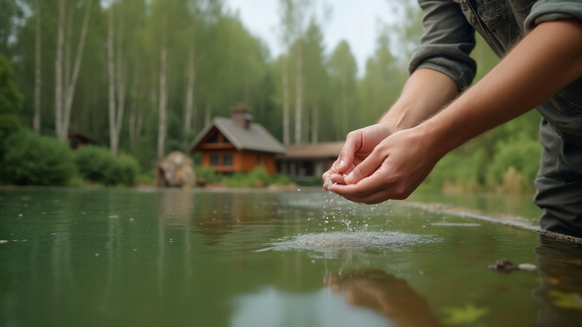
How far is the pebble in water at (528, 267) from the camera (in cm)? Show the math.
Opposite edges: (517, 265), (537, 268)
Real span ≈ 5.6 cm
Apparent span = sqrt((537 - 517)^2 + (268 - 265)^2) = 20 px
Focal length ≈ 400 px
Depth = focal length * real span / apparent span = 400 * 5.6 / 20 = 112.0 cm
